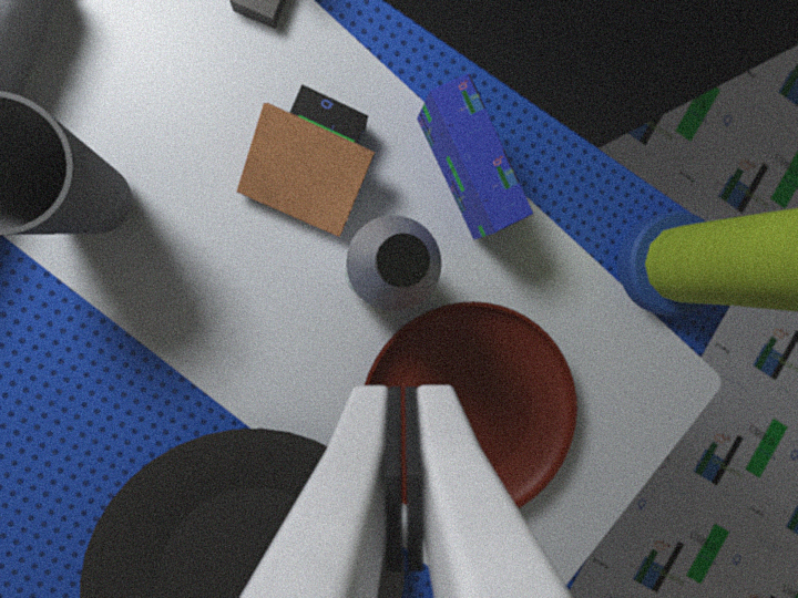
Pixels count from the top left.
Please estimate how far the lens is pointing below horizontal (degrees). 83
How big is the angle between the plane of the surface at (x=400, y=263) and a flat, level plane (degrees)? 0
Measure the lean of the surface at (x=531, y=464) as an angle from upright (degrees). 68
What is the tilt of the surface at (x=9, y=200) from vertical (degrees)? 6
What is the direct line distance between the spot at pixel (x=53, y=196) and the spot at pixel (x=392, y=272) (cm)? 28
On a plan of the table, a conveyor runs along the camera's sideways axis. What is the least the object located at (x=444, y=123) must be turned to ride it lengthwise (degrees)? 64
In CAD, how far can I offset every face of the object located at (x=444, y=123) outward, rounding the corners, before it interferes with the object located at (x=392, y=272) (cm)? 5
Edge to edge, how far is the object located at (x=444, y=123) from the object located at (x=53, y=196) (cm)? 23
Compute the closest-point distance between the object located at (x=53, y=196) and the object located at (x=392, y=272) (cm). 16
